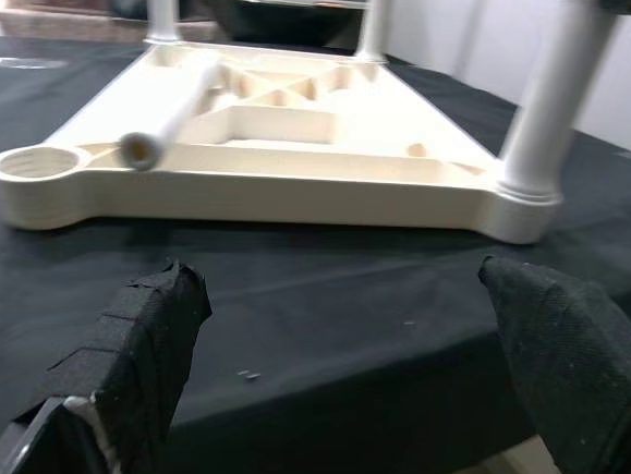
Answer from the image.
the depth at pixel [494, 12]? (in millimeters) Pixel [494, 12] sits about 759 millimeters away.
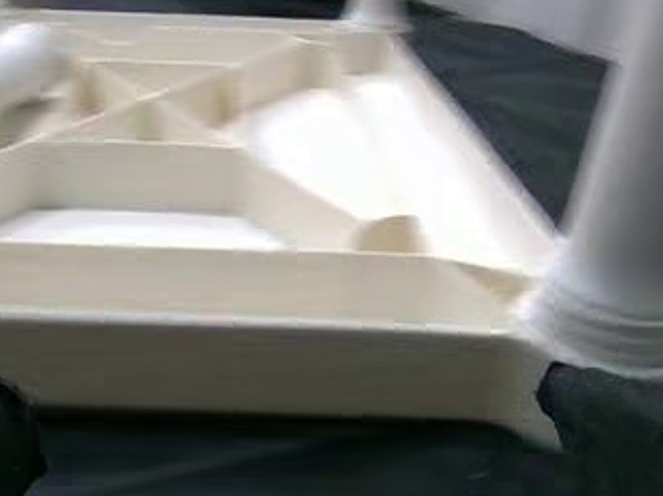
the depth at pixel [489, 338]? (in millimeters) Pixel [489, 338] sits about 235 millimeters away.
